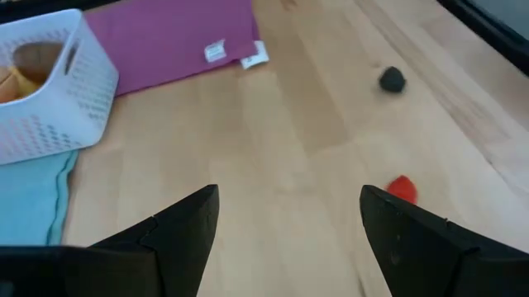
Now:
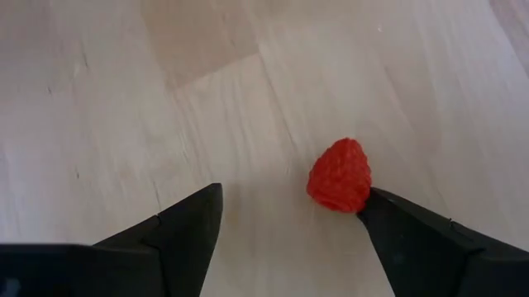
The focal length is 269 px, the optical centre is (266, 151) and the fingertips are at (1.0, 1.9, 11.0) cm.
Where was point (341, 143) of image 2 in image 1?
[399, 177]
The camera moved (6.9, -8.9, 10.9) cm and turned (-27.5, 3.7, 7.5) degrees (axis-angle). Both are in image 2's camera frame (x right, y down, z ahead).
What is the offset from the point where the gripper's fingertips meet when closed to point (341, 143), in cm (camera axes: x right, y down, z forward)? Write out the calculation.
Same point in image 1: (399, 177)
Lens distortion: small
Corrected for the turn = (399, 177) rotated by (27.5, -3.7, -7.5) degrees = (382, 26)
Shift in y = 26 - 143 = -117 px
Pixels from centre = 26 - 151 = -125 px
Depth = (focal length * move down - pixels from centre * move ahead) / shift = (269 * (-8.9) - (-125) * 10.9) / (-117) = (-2394.1 - (-1362.5)) / (-117) = -1031.6 / (-117) = 8.8 cm
Right of the camera = (x - centre x) * depth / focal length = (341 - 266) * 8.8 / 269 = 2.5 cm
Down from the camera = (y - centre y) * depth / focal length = (143 - 151) * 8.8 / 269 = -0.3 cm
Offset = (right, down, depth) - fingertips = (2.5, -0.3, 8.8) - (1.0, 1.9, 11.0) = (1.5, -2.2, -2.2) cm
Between the fingers? no
